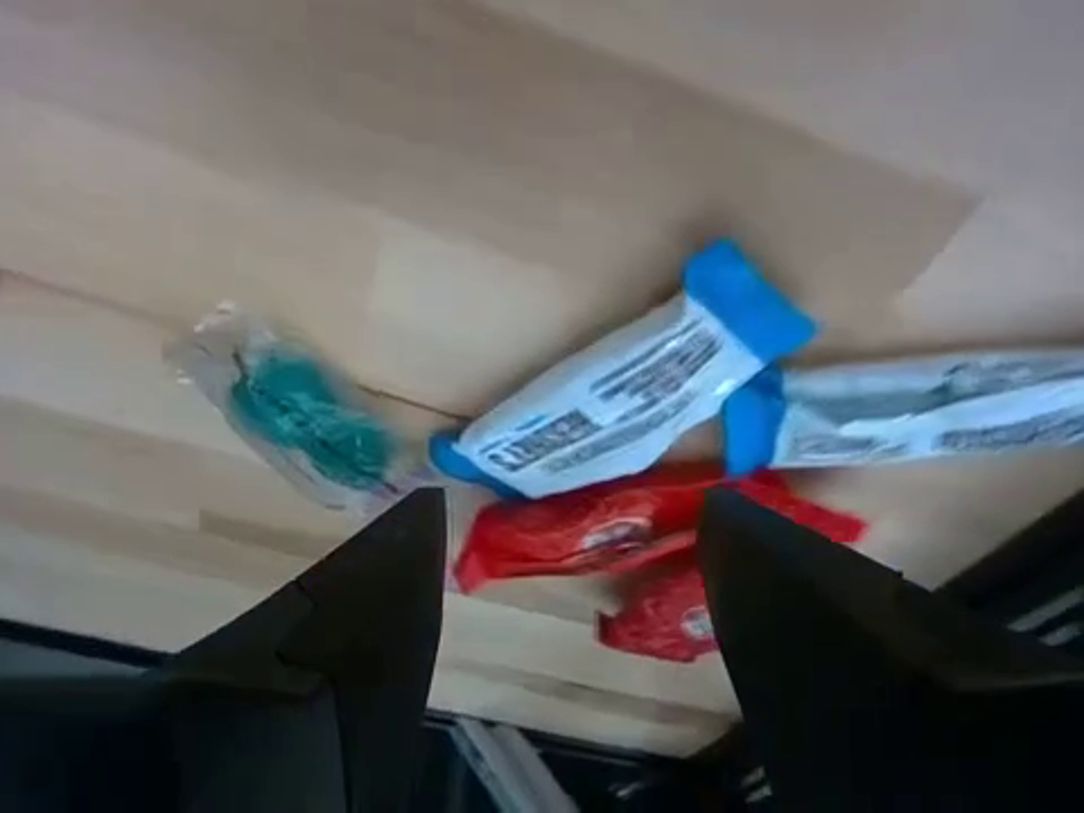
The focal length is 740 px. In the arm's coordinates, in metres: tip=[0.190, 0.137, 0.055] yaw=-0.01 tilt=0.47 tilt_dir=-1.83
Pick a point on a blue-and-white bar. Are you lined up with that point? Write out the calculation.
Blue-and-white bar: pixel (626, 396)
Going straight down, the gripper lands at: (610, 270)
Error right in the image ≈ 0.006 m
Error up in the image ≈ -0.023 m
Image right, in the arm's axes = (cos(yaw), sin(yaw)) = (cos(-0.01), sin(-0.01)) = (1.000, -0.010)
Image up, in the arm's axes = (-sin(yaw), cos(yaw)) = (0.010, 1.000)
Move = error right × image right + error up × image up = 0.006 × (1.000, -0.010) + (-0.023) × (0.010, 1.000) = (0.006, -0.023) m
Goal = tip + move = (0.190, 0.137) + (0.006, -0.023) = (0.196, 0.114) m
Distance to move = √(0.006² + (-0.023)²) = 0.024 m
Lined up (within 0.02 m)? 0.024 ≥ 0.02, so no
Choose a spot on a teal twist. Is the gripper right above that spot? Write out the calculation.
Teal twist: pixel (301, 407)
Going straight down, the gripper lands at: (610, 270)
Error right in the image ≈ -0.072 m
Error up in the image ≈ -0.040 m
Image right, in the arm's axes = (cos(yaw), sin(yaw)) = (cos(-0.01), sin(-0.01)) = (1.000, -0.010)
Image up, in the arm's axes = (-sin(yaw), cos(yaw)) = (0.010, 1.000)
Move = error right × image right + error up × image up = -0.072 × (1.000, -0.010) + (-0.040) × (0.010, 1.000) = (-0.072, -0.039) m
Goal = tip + move = (0.190, 0.137) + (-0.072, -0.039) = (0.118, 0.098) m
Distance to move = √((-0.072)² + (-0.039)²) = 0.082 m
Lined up (within 0.02 m)? 0.082 ≥ 0.02, so no
